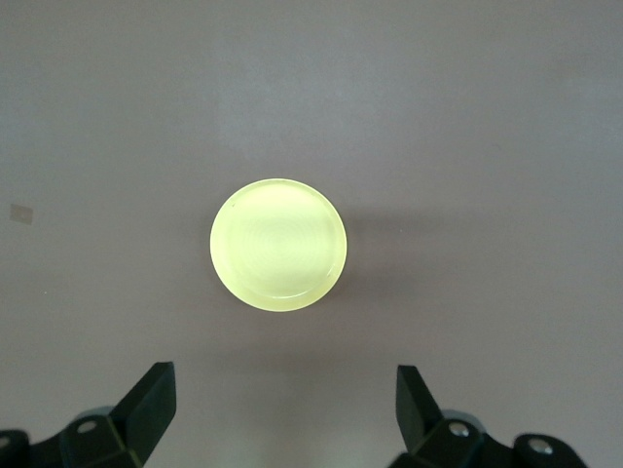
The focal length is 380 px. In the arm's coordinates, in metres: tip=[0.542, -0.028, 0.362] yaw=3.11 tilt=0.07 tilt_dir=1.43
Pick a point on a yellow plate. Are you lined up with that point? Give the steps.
Yellow plate: at (277, 238)
Spot straight below the gripper: (305, 229)
Offset right in the picture ≈ -0.039 m
Offset up in the picture ≈ -0.011 m
Picture right, in the arm's axes = (cos(yaw), sin(yaw)) = (cos(3.11), sin(3.11)) = (-1.000, 0.032)
Picture up, in the arm's axes = (-sin(yaw), cos(yaw)) = (-0.032, -1.000)
Move = offset right × picture right + offset up × picture up = -0.039 × (-1.000, 0.032) + (-0.011) × (-0.032, -1.000) = (0.039, 0.010) m
Goal = tip + move = (0.542, -0.028) + (0.039, 0.010) = (0.581, -0.018) m
Distance to move = √(0.039² + 0.010²) = 0.040 m
Lined up (within 0.02 m)? 0.040 ≥ 0.02, so no
